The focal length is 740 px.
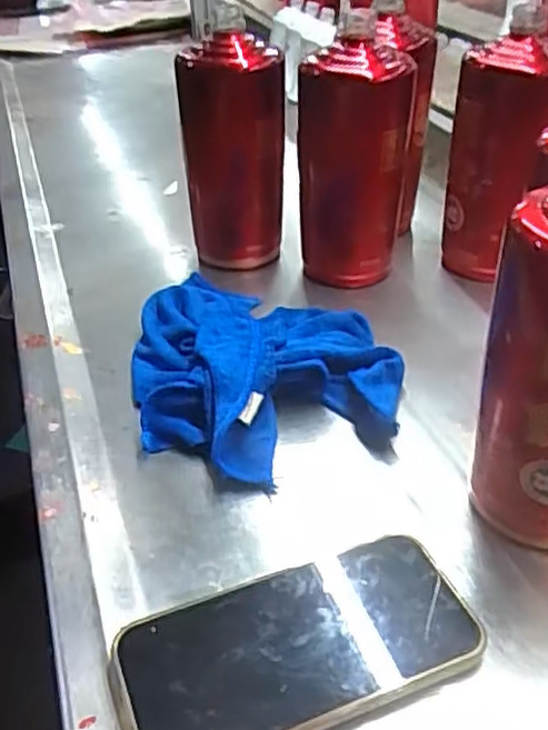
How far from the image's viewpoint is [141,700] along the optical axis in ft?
1.014

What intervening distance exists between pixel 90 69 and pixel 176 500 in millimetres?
950

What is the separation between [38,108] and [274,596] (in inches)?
44.89

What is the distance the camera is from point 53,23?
1.300m

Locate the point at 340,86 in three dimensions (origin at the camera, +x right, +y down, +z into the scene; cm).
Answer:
(4.8, -20.1, 53.5)

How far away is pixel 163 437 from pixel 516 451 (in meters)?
0.210

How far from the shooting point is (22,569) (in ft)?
3.840

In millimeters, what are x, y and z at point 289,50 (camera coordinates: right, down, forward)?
(21, -422, 997)

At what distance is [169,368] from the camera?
0.498m

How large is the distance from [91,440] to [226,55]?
289 millimetres

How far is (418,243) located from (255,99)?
0.201 metres

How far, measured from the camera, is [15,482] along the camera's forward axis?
122.4 cm

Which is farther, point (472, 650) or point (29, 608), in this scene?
point (29, 608)

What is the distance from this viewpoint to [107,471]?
439mm

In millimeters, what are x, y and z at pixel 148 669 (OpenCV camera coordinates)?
(-55, 134, 321)

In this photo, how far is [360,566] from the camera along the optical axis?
1.188 feet

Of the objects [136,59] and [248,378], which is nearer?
[248,378]

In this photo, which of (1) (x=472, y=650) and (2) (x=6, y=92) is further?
(2) (x=6, y=92)

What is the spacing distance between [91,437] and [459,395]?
241 mm

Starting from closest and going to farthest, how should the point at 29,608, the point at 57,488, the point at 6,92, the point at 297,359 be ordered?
the point at 57,488
the point at 297,359
the point at 6,92
the point at 29,608

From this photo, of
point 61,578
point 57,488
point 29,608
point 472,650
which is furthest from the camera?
point 29,608

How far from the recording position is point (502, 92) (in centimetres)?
52.4

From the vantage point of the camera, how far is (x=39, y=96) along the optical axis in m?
1.210
